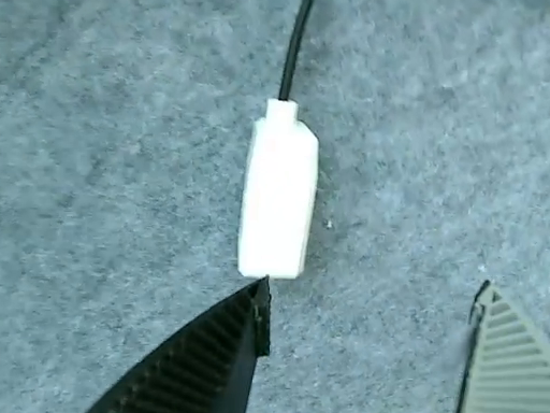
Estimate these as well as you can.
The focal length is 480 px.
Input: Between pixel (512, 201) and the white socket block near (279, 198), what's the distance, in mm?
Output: About 99 millimeters apart.
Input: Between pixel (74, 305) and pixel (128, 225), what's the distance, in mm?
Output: About 41 millimeters apart.
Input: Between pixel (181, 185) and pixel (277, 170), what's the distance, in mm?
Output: About 44 millimeters apart.
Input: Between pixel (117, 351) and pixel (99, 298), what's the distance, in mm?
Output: About 26 millimeters apart.
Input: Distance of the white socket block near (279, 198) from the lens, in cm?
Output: Roughly 14.9 centimeters.
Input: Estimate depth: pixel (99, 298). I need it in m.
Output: 0.190 meters from the camera.
